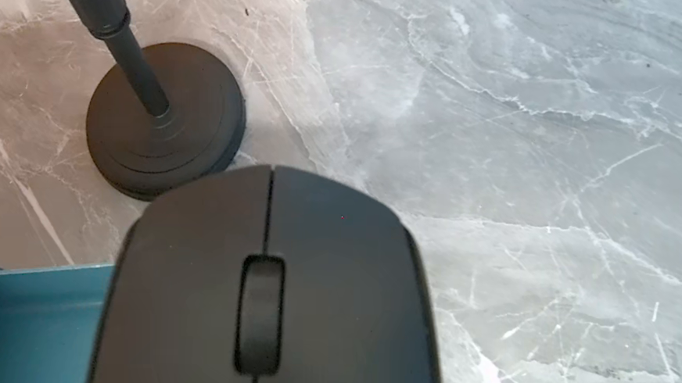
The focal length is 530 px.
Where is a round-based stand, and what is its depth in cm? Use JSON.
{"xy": [155, 155], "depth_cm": 35.9}
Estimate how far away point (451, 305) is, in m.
0.324
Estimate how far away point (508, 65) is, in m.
0.380
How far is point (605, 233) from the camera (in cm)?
33.1
